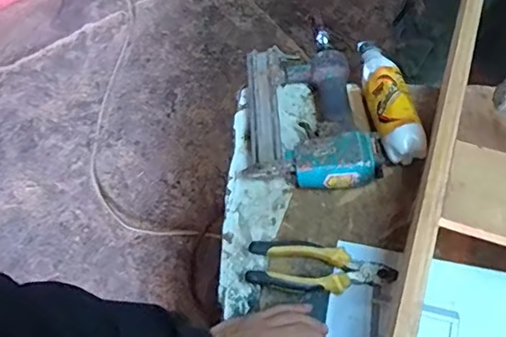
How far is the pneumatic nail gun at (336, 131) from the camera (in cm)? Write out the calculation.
Opposite edges: (319, 27), (319, 189)
Physical size across the view ≈ 21.7 cm
Apparent size = 189 - 27 = 162 px
Focal length ≈ 510 px
Distance from the camera = focal length × physical size / apparent size = 510 × 21.7 / 162 = 68.3 cm
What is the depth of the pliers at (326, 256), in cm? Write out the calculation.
Opposite edges: (250, 252), (398, 272)
Physical size across the view ≈ 17.3 cm
Apparent size = √((398 - 250)² + (272 - 252)²) = 149 px
Distance from the camera = focal length × physical size / apparent size = 510 × 17.3 / 149 = 59.2 cm
